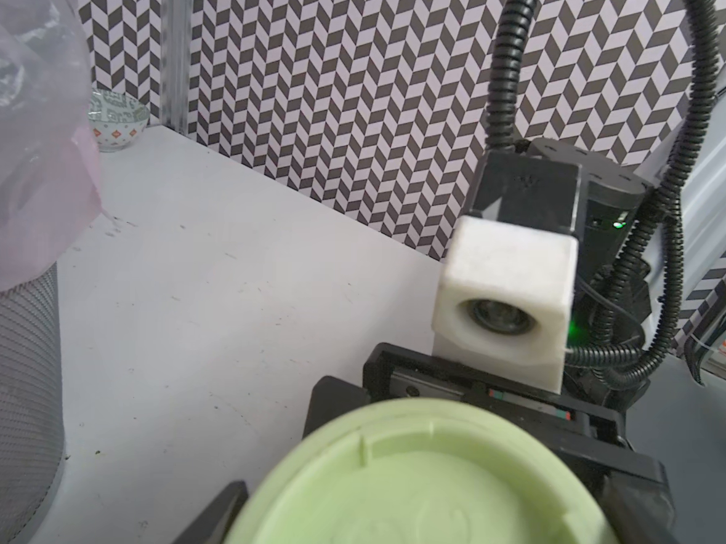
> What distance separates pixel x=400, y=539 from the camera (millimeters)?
approximately 85 millimeters
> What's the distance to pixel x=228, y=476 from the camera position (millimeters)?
approximately 324 millimeters
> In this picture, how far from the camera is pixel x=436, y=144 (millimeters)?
approximately 665 millimeters
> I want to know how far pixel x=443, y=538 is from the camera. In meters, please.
approximately 0.085 meters
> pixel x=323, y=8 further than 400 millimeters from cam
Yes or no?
yes
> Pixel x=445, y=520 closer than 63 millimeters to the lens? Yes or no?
no
